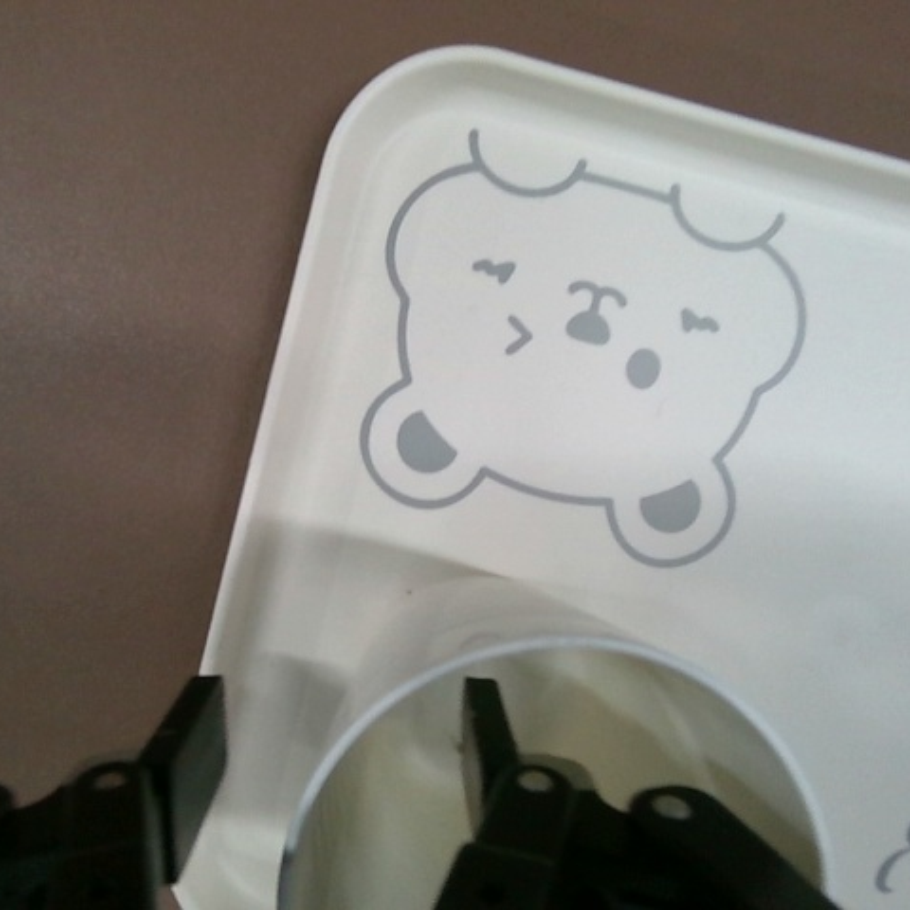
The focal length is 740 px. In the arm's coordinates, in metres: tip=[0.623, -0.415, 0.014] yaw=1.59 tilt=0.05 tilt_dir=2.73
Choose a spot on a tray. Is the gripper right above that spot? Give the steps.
Tray: at (636, 345)
Spot straight below the gripper: (341, 741)
Error right in the image ≈ 0.073 m
Error up in the image ≈ 0.089 m
Image right, in the arm's axes = (cos(yaw), sin(yaw)) = (cos(1.59), sin(1.59)) = (-0.019, 1.000)
Image up, in the arm's axes = (-sin(yaw), cos(yaw)) = (-1.000, -0.019)
Move = error right × image right + error up × image up = 0.073 × (-0.019, 1.000) + 0.089 × (-1.000, -0.019) = (-0.090, 0.071) m
Goal = tip + move = (0.623, -0.415) + (-0.090, 0.071) = (0.533, -0.344) m
Distance to move = √((-0.090)² + 0.071²) = 0.115 m
Lined up (within 0.02 m)? 0.115 ≥ 0.02, so no
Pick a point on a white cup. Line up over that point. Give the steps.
White cup: at (594, 696)
Spot straight below the gripper: (341, 741)
Error right in the image ≈ 0.060 m
Error up in the image ≈ 0.006 m
Image right, in the arm's axes = (cos(yaw), sin(yaw)) = (cos(1.59), sin(1.59)) = (-0.019, 1.000)
Image up, in the arm's axes = (-sin(yaw), cos(yaw)) = (-1.000, -0.019)
Move = error right × image right + error up × image up = 0.060 × (-0.019, 1.000) + 0.006 × (-1.000, -0.019) = (-0.007, 0.060) m
Goal = tip + move = (0.623, -0.415) + (-0.007, 0.060) = (0.616, -0.355) m
Distance to move = √((-0.007)² + 0.060²) = 0.060 m
Lined up to begin with (within 0.02 m)? 0.060 ≥ 0.02, so no
